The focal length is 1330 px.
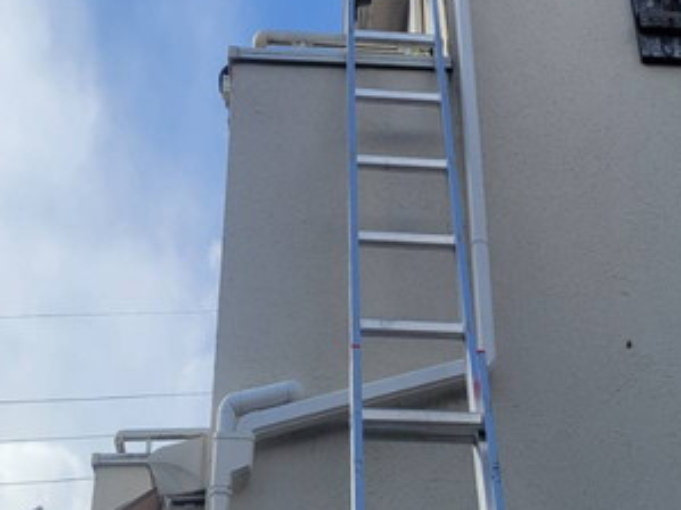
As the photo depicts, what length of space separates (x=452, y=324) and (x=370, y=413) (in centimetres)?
67

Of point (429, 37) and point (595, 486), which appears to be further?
point (429, 37)

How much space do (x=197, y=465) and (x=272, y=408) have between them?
0.94 ft

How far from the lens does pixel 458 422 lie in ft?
11.7

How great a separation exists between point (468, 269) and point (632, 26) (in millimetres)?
1303

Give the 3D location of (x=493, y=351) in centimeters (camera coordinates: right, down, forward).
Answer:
(48, 30, 415)

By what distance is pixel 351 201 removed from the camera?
13.9 feet

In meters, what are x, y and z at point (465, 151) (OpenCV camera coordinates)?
(0.43, -0.36, 4.57)

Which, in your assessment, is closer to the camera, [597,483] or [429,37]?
[597,483]

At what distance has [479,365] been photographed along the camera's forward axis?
3661 millimetres

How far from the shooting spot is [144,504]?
4.13m

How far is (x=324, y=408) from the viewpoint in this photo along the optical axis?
4.03m

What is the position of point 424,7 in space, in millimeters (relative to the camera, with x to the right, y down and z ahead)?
(386, -1139, 6047)

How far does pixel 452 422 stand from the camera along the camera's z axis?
358 centimetres

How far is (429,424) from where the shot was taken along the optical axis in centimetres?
358

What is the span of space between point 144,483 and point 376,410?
1.61m

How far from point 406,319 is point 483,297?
0.28 meters

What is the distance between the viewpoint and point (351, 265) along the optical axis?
4102mm

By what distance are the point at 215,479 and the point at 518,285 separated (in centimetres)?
117

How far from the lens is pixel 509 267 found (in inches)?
173
